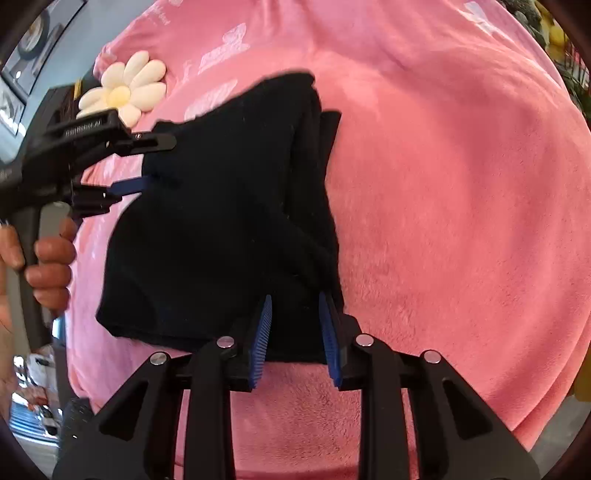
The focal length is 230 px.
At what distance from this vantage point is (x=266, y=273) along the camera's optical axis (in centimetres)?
13.6

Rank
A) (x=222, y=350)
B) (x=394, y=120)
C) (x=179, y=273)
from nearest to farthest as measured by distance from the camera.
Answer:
(x=222, y=350)
(x=179, y=273)
(x=394, y=120)

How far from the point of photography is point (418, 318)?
0.117m

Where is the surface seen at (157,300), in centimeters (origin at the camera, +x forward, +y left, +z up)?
(14.6, 10.7, -4.6)

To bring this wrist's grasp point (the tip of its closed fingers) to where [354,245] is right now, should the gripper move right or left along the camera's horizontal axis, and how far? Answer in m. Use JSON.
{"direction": "right", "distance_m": 0.037}

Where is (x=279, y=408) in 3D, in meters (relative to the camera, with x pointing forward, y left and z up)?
(0.116, 0.011, -0.108)

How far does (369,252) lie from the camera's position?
0.141 m

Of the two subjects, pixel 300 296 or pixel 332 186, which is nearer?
pixel 300 296

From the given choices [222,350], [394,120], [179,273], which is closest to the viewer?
[222,350]

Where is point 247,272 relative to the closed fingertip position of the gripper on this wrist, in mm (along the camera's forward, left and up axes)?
(10, 32, 16)

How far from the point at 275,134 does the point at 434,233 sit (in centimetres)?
13.4

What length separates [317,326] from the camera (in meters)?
0.124

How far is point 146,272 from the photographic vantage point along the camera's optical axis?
15.2cm

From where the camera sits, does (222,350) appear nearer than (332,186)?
Yes

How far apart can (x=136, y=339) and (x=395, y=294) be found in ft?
0.751

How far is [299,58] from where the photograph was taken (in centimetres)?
30.8

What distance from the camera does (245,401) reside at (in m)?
0.123

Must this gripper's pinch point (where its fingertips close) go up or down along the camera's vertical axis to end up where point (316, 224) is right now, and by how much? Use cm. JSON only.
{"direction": "up", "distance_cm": 4.6}

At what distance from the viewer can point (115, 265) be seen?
0.526 feet

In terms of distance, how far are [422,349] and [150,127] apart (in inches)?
25.71

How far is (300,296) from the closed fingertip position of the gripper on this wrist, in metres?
0.004

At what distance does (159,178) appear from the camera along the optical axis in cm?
18.5

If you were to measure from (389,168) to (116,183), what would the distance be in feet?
0.866

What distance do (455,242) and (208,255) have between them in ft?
0.556

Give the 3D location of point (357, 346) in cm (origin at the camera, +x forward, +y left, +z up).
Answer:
(7.3, -2.2, -3.8)

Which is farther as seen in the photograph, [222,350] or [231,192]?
[231,192]

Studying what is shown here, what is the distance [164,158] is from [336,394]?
24.1 cm
